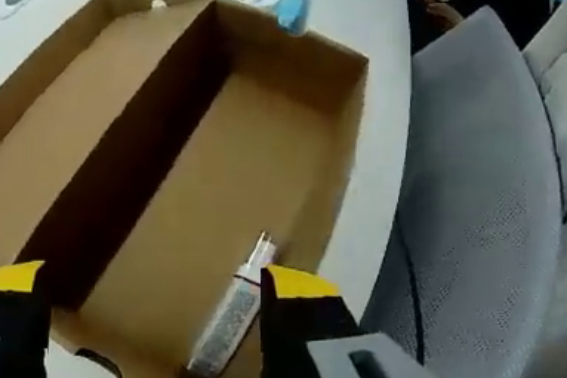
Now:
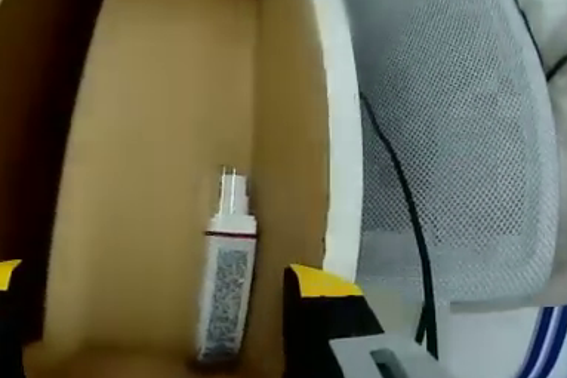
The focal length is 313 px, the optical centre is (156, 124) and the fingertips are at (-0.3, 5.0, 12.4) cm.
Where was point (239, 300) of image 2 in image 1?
[236, 330]
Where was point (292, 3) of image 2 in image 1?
[348, 128]
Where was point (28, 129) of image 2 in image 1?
[136, 167]
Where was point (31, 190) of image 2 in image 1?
[120, 209]
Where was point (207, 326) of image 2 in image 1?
[204, 344]
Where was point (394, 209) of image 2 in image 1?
[397, 317]
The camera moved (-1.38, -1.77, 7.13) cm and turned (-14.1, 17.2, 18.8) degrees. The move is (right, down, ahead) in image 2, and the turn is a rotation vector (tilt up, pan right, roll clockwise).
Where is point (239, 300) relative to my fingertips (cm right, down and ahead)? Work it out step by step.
Same point in image 1: (236, 330)
Lens distortion: too large to triangulate
Depth by eye ≈ 14.9 cm
Right of the camera ≈ 4.6 cm
Down from the camera ≈ 9.7 cm
From the fingertips = (right, down, depth) - fingertips = (4.6, 9.7, 14.9) - (-0.3, 5.0, 12.4) = (4.9, 4.7, 2.5) cm
Between the fingers? no
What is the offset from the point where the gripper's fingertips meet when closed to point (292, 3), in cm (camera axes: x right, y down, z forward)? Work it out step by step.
Same point in image 1: (348, 128)
Lens distortion: too large to triangulate
Depth by eye ≈ 16.6 cm
Right of the camera ≈ 8.2 cm
Down from the camera ≈ -7.3 cm
From the fingertips = (right, down, depth) - fingertips = (8.2, -7.3, 16.6) - (-0.3, 5.0, 12.4) = (8.5, -12.3, 4.2) cm
Between the fingers? no
